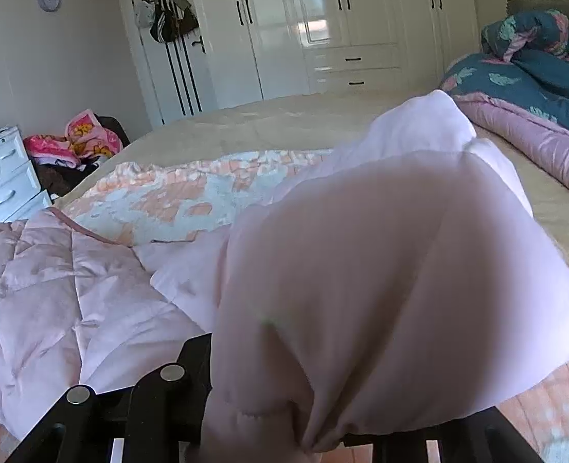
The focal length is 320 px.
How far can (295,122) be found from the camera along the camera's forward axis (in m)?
1.084

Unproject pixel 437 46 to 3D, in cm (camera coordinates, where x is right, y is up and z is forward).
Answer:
(129.8, 155.8, 210.9)

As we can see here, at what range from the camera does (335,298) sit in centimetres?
6.4

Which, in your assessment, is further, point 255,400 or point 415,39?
point 415,39

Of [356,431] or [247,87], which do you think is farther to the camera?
[247,87]

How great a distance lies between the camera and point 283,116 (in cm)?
120.2

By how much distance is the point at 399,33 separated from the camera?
2.106 m

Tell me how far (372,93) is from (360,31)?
1168 mm

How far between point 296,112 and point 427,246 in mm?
1284

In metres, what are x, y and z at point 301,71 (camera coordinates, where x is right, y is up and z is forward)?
(0.146, 1.330, 2.391)

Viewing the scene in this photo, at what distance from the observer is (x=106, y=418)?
0.062 m

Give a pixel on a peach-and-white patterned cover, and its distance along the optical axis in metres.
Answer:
(185, 195), 0.657 metres

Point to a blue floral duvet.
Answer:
[561, 77]

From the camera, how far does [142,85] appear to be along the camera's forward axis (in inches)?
118.85

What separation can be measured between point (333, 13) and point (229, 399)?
8.968 ft

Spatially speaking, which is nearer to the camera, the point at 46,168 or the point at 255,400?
the point at 255,400

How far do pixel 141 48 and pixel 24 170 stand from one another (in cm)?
224.9

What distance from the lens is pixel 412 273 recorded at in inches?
2.33

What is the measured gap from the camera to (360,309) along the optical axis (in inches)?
2.43
